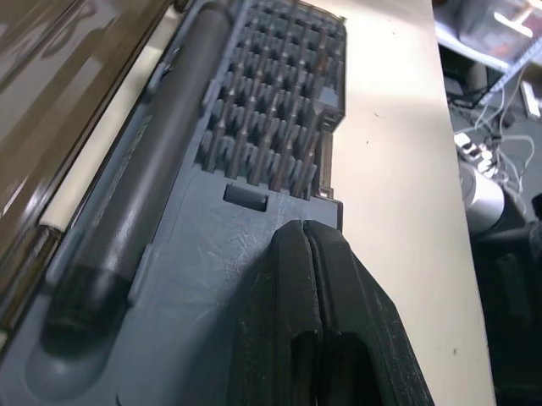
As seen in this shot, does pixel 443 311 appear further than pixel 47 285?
Yes

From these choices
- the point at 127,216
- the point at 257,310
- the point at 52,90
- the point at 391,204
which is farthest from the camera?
the point at 391,204

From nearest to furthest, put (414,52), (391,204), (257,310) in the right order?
(257,310) → (391,204) → (414,52)

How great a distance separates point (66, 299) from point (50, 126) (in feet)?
0.217

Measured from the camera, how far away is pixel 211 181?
106mm

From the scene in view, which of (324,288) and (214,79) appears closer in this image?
(324,288)

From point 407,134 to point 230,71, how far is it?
0.100 m

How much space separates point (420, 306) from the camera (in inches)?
4.92

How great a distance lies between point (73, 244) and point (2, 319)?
0.022m

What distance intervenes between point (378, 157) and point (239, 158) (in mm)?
80

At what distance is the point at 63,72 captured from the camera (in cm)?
12.1

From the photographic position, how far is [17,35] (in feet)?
0.398

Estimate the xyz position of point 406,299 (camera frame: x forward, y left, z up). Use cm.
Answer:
(12.5, -5.1, -3.6)

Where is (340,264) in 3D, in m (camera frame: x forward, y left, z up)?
(0.070, -0.015, -0.013)

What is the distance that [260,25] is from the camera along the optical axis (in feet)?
0.515

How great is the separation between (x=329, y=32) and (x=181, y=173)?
0.115 m

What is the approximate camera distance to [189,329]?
79 mm

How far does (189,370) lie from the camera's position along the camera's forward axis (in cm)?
7.5

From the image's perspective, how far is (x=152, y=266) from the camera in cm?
8.4

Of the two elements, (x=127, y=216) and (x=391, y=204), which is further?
(x=391, y=204)

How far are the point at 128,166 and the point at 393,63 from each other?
0.181 m

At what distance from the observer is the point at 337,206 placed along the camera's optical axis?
0.382 feet

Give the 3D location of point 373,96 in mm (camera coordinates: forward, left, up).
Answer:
(185, -57, 60)
